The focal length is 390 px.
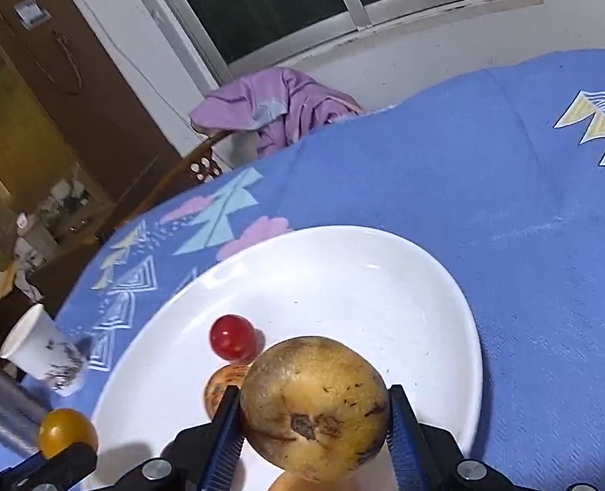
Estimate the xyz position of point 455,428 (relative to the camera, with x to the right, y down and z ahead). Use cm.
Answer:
(5.8, 6.8, 12.8)

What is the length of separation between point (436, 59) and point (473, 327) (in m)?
1.167

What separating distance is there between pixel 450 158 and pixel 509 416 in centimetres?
23.5

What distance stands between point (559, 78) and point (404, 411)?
0.427m

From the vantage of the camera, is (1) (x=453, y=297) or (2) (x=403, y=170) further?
(2) (x=403, y=170)

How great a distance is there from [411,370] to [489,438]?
53 millimetres

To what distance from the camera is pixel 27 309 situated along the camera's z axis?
4.139ft

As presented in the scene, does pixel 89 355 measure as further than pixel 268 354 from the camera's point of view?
Yes

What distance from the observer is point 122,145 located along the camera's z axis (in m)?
1.182

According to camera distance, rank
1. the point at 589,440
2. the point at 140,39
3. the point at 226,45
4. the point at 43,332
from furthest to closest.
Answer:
1. the point at 226,45
2. the point at 140,39
3. the point at 43,332
4. the point at 589,440

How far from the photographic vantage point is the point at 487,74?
411 mm

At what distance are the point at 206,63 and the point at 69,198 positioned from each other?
0.774m

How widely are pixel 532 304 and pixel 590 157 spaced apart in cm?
15.2

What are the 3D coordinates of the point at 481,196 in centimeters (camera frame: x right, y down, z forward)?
(13.1, -3.9, 26.9)

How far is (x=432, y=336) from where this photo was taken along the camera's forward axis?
185 mm

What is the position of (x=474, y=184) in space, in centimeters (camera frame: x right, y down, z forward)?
(13.3, -5.1, 28.5)

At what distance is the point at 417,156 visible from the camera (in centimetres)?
34.8

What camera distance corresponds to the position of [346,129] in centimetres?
45.8

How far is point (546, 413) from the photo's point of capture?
141 mm

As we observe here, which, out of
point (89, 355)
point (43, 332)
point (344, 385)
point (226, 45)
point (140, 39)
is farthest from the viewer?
point (226, 45)

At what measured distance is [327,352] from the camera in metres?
0.103

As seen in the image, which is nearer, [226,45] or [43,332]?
[43,332]

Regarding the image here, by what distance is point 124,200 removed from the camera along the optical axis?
3.661ft
